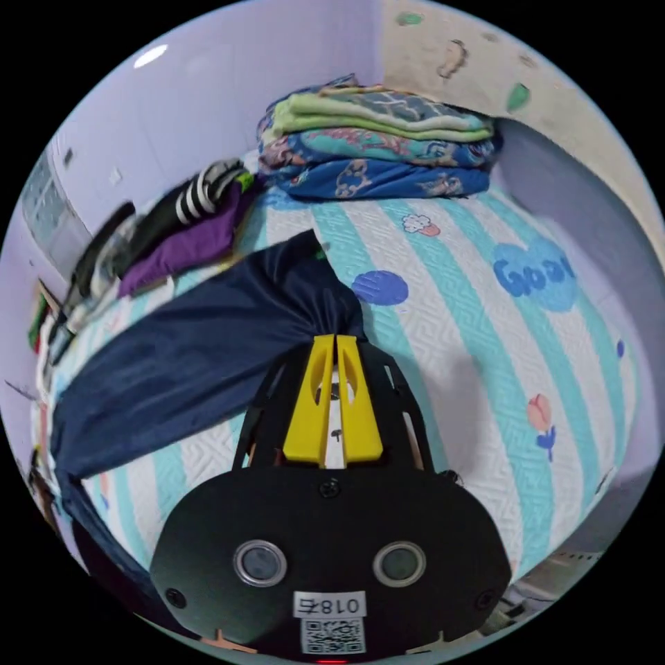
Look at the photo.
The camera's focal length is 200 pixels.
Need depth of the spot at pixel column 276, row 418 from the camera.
It's about 7.0 centimeters away.
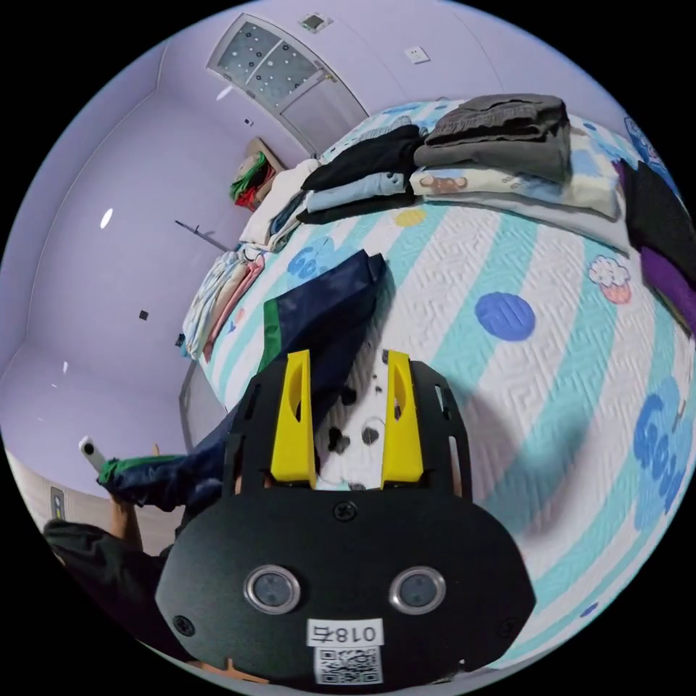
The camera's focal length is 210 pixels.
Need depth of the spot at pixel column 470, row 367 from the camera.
It's about 19.1 centimeters away.
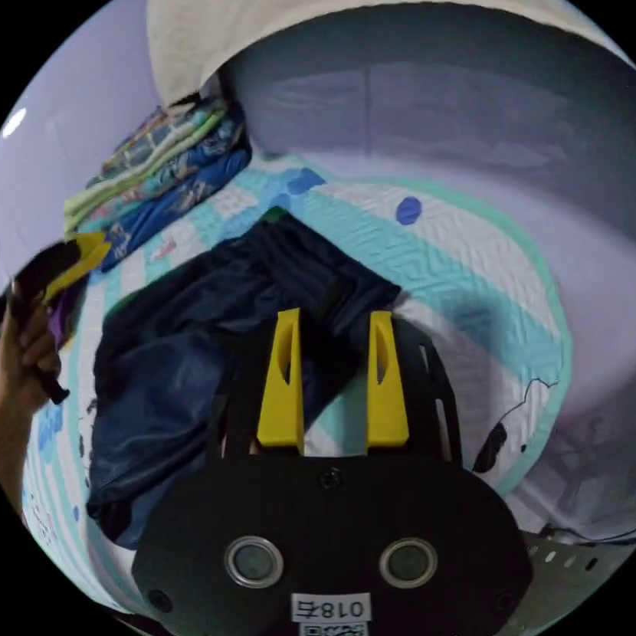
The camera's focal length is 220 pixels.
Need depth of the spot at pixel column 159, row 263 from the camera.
It's about 33.7 centimeters away.
